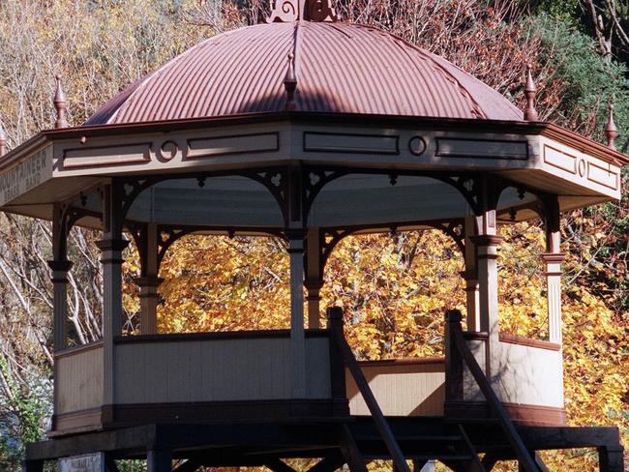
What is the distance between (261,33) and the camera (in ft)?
59.0

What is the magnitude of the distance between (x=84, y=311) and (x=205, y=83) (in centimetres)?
1979

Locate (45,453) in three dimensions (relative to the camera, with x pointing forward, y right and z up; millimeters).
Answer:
(17609, -3296, -2666)

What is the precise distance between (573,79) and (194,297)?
501 inches

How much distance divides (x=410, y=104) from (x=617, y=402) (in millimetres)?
13117

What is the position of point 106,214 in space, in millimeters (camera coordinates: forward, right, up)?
(16141, -2335, 245)

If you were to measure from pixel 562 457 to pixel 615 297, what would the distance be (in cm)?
584

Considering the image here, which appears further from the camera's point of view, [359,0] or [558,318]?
[359,0]

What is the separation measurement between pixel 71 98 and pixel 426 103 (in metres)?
19.1

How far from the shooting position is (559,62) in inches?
1428

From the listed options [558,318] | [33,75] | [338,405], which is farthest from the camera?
[33,75]

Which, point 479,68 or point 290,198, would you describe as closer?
point 290,198

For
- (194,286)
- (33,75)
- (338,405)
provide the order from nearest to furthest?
1. (338,405)
2. (194,286)
3. (33,75)

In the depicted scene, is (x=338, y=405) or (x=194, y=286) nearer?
(x=338, y=405)

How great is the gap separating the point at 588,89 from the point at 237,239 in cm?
1152

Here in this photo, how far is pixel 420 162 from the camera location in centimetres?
1516

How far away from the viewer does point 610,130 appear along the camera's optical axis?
18734 millimetres

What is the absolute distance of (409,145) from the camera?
1511 centimetres

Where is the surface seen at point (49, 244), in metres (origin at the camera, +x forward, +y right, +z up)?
(39.25, -7.24, -0.23)

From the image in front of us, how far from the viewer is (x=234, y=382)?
1523cm

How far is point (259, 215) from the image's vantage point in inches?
826

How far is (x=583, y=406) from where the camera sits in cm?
2733

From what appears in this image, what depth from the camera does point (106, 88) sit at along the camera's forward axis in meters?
34.2
